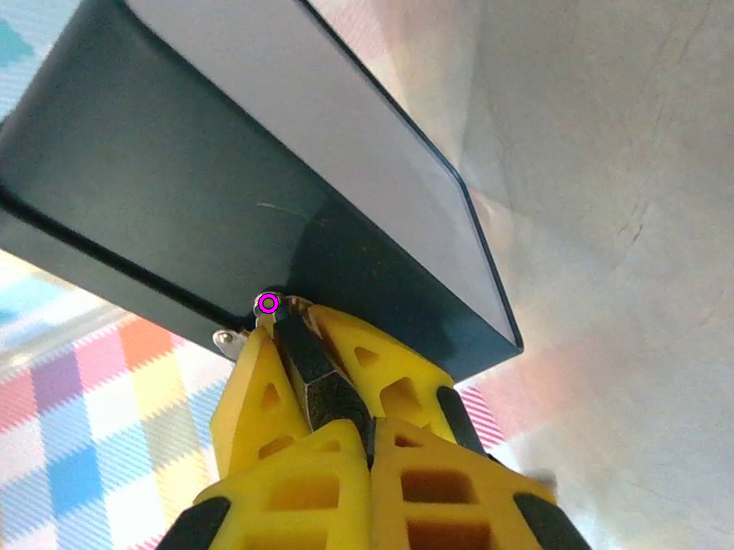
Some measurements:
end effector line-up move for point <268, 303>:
Left 3 centimeters and up 1 centimeter.
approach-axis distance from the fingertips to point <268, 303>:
4 centimeters.
